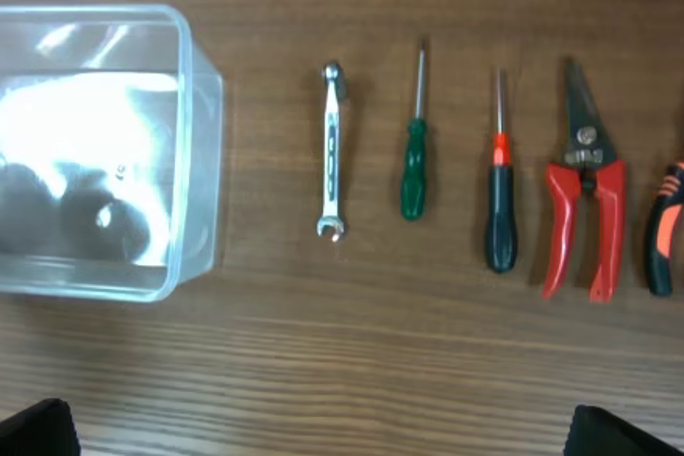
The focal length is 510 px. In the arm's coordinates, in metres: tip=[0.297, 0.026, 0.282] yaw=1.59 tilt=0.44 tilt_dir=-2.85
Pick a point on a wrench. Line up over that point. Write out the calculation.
Wrench: pixel (330, 220)
Going straight down, the gripper lands at: (371, 284)
Error right in the picture ≈ -0.031 m
Error up in the picture ≈ 0.049 m
Picture right, in the arm's axes = (cos(yaw), sin(yaw)) = (cos(1.59), sin(1.59)) = (-0.019, 1.000)
Picture up, in the arm's axes = (-sin(yaw), cos(yaw)) = (-1.000, -0.019)
Move = error right * picture right + error up * picture up = -0.031 * (-0.019, 1.000) + 0.049 * (-1.000, -0.019) = (-0.048, -0.032) m
Goal = tip + move = (0.297, 0.026) + (-0.048, -0.032) = (0.249, -0.006) m
Distance to move = sqrt((-0.048)^2 + (-0.032)^2) = 0.058 m
Lined up before moving (within 0.02 m)? 0.058 >= 0.02, so no
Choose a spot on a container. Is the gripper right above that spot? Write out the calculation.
Container: pixel (24, 117)
Going straight down, the gripper lands at: (371, 284)
Error right in the picture ≈ -0.299 m
Error up in the picture ≈ 0.139 m
Picture right, in the arm's axes = (cos(yaw), sin(yaw)) = (cos(1.59), sin(1.59)) = (-0.019, 1.000)
Picture up, in the arm's axes = (-sin(yaw), cos(yaw)) = (-1.000, -0.019)
Move = error right * picture right + error up * picture up = -0.299 * (-0.019, 1.000) + 0.139 * (-1.000, -0.019) = (-0.133, -0.302) m
Goal = tip + move = (0.297, 0.026) + (-0.133, -0.302) = (0.164, -0.276) m
Distance to move = sqrt((-0.133)^2 + (-0.302)^2) = 0.330 m
Lined up (within 0.02 m)? 0.330 >= 0.02, so no
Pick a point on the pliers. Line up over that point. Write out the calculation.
Pliers: pixel (594, 167)
Going straight down, the gripper lands at: (371, 284)
Error right in the picture ≈ 0.155 m
Error up in the picture ≈ 0.085 m
Picture right, in the arm's axes = (cos(yaw), sin(yaw)) = (cos(1.59), sin(1.59)) = (-0.019, 1.000)
Picture up, in the arm's axes = (-sin(yaw), cos(yaw)) = (-1.000, -0.019)
Move = error right * picture right + error up * picture up = 0.155 * (-0.019, 1.000) + 0.085 * (-1.000, -0.019) = (-0.088, 0.153) m
Goal = tip + move = (0.297, 0.026) + (-0.088, 0.153) = (0.209, 0.179) m
Distance to move = sqrt((-0.088)^2 + 0.153^2) = 0.177 m
Lined up before moving (within 0.02 m)? 0.177 >= 0.02, so no
